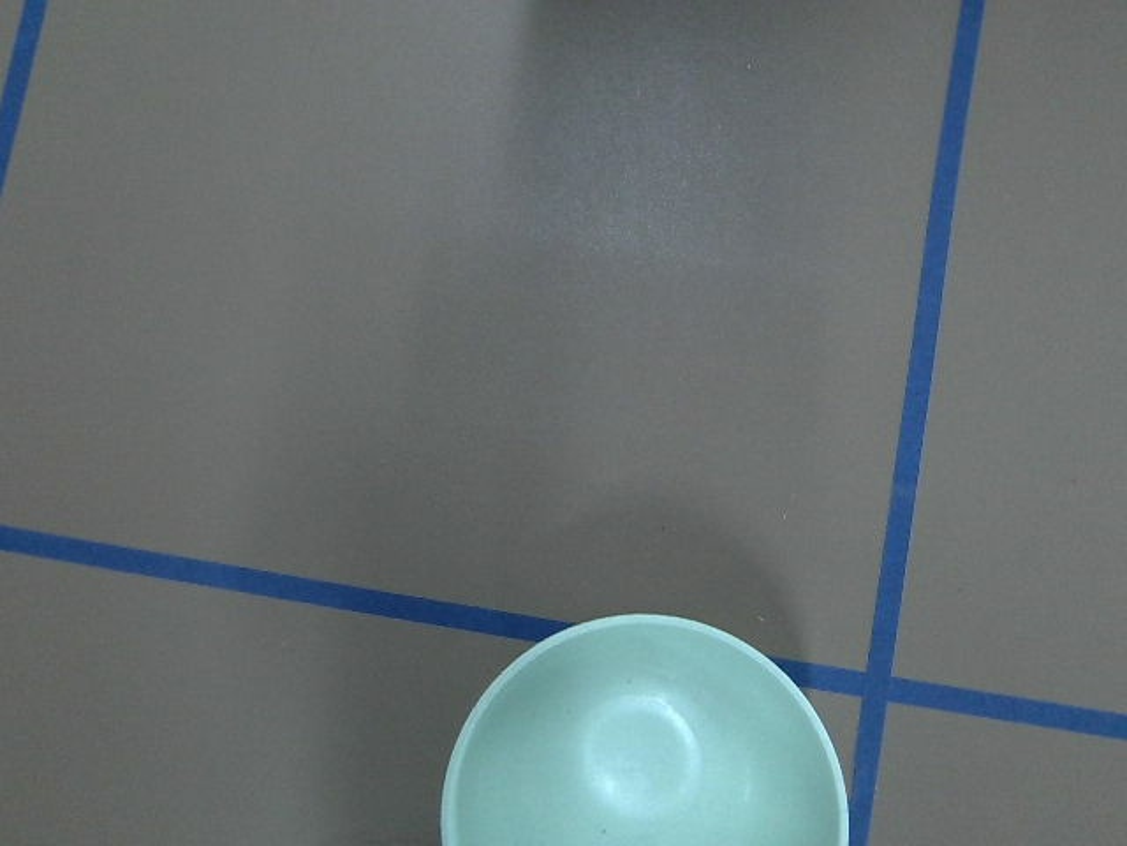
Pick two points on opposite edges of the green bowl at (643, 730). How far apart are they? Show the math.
Physical size ~ 12.1 cm
Edge pixels: (462, 730), (824, 730)
Size in the image = 824 - 462 = 362 px
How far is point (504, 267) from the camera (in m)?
0.342
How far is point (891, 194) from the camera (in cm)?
34.4
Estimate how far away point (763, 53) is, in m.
0.349
